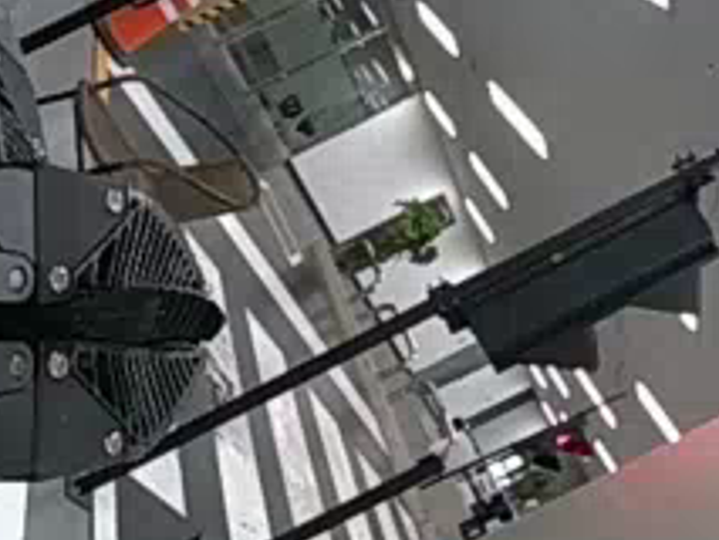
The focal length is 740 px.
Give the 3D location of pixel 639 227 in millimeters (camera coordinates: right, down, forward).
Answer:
(783, -118, 1986)

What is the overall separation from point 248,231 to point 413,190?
341.9 centimetres

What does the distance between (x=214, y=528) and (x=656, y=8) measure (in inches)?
126.86

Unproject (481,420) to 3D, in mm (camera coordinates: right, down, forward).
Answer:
(1839, 2261, 10781)

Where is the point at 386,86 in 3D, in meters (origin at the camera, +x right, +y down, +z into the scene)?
(0.372, -2.324, 9.474)

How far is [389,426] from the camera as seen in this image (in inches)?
324.91

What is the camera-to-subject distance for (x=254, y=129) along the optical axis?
31.962ft

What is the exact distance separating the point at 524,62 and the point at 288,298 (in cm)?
291.0

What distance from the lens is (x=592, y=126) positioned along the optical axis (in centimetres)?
522.6

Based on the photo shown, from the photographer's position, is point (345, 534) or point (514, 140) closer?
point (345, 534)

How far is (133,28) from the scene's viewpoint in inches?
173.38

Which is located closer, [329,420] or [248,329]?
[248,329]

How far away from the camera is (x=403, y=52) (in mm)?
9448

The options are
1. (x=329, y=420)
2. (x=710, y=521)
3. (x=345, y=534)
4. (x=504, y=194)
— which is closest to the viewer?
(x=710, y=521)

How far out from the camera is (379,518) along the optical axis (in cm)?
534.7

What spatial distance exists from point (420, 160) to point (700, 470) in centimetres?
751.1

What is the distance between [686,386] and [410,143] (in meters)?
4.942

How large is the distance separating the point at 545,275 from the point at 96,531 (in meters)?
1.428

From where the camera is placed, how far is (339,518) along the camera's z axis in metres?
2.486

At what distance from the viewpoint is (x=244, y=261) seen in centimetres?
580.4

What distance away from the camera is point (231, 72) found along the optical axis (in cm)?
960.3

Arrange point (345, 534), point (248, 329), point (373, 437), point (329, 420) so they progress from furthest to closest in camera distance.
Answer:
point (373, 437) → point (329, 420) → point (248, 329) → point (345, 534)
